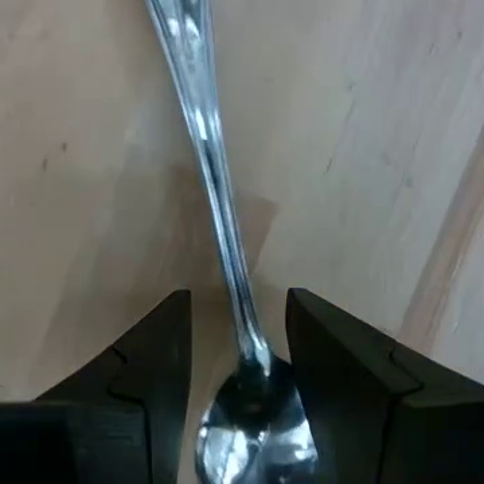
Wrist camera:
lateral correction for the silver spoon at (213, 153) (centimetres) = left 0.9
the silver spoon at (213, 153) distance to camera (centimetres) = 11.0
